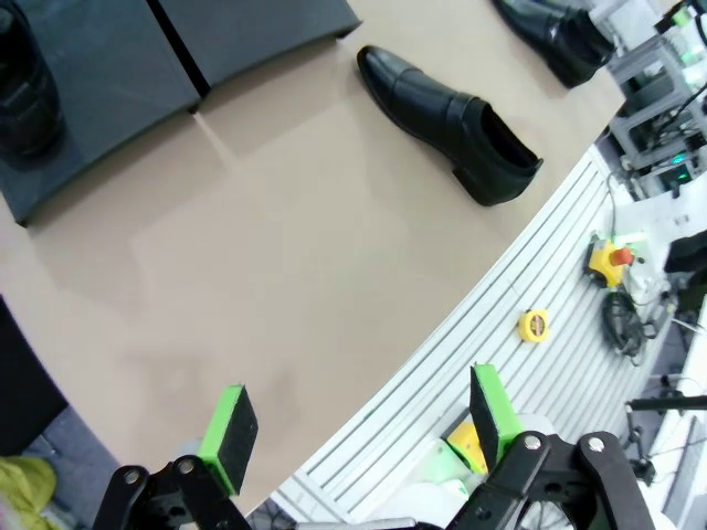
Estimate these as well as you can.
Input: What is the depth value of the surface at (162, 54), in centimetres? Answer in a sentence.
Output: The distance from the camera to the surface at (162, 54) is 32.2 cm.
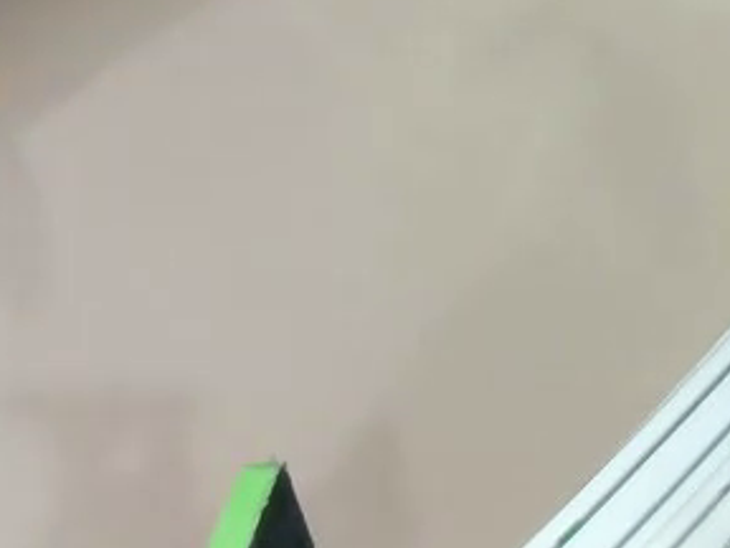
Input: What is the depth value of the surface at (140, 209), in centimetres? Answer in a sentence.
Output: The distance from the camera to the surface at (140, 209) is 39.4 cm.
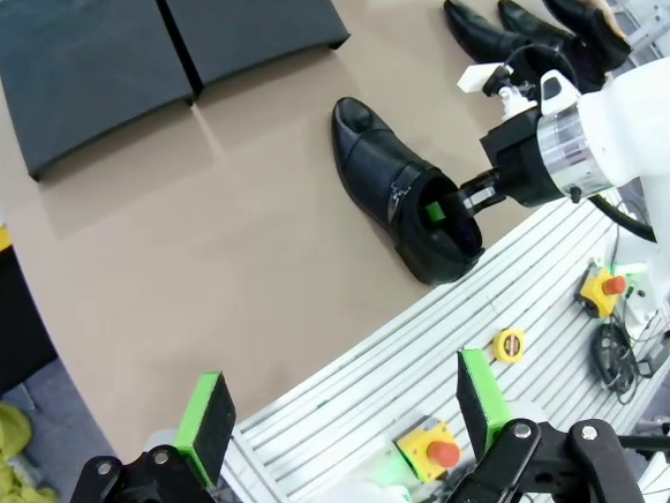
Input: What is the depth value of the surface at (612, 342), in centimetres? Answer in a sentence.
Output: The distance from the camera to the surface at (612, 342) is 75.4 cm.
